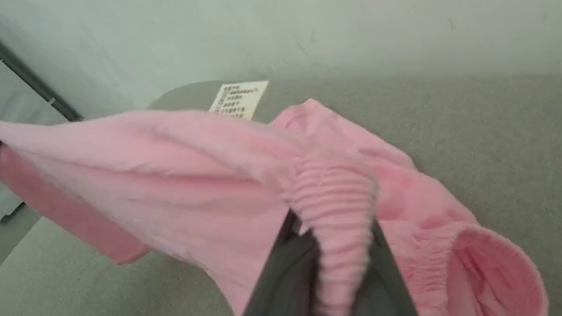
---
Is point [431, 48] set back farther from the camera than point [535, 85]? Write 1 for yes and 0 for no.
1
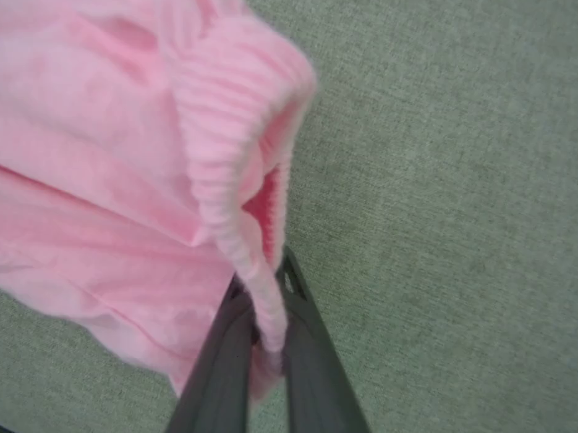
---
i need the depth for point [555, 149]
13.8 centimeters
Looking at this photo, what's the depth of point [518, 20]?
14.1 centimeters
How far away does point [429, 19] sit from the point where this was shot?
13.4 centimeters
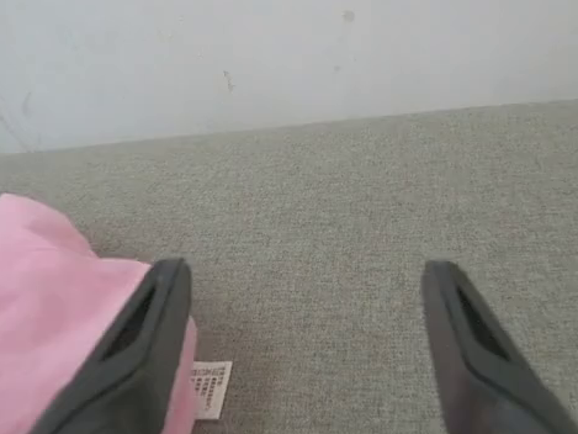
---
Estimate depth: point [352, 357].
23.1 centimeters
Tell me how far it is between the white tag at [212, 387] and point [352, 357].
5.3 centimeters
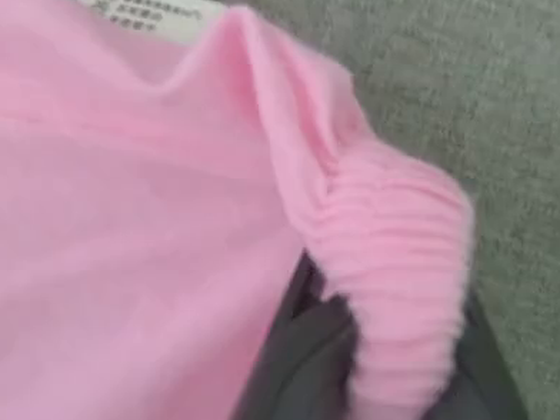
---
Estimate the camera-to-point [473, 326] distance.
7.4 centimeters
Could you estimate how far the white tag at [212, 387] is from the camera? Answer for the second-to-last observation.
23.0 centimeters
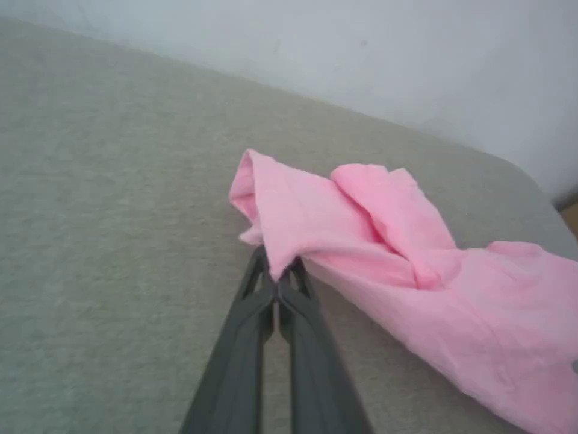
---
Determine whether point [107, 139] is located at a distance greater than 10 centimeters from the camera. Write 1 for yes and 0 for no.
1
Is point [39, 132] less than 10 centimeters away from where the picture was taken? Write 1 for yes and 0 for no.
0
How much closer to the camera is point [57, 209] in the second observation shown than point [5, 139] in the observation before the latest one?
2.1 centimeters
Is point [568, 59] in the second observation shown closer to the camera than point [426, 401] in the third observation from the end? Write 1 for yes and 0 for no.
1
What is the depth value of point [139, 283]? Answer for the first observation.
36.4 centimeters
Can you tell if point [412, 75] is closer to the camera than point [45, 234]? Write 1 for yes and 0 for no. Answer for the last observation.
0
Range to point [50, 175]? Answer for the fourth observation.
12.5 centimeters
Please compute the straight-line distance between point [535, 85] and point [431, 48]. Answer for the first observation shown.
20.6 centimeters
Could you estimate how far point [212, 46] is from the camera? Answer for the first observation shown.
76.5 centimeters
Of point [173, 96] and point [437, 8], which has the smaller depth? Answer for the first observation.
Point [437, 8]
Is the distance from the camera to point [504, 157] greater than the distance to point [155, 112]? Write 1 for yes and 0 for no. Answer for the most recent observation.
1
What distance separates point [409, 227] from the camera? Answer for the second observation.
12.9 centimeters
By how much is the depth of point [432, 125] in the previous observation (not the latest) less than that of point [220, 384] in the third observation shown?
10.4 centimeters
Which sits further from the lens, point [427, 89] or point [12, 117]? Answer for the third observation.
Point [12, 117]
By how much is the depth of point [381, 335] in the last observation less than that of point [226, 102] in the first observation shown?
33.0 centimeters
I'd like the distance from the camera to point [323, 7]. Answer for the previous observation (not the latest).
12.9 centimeters
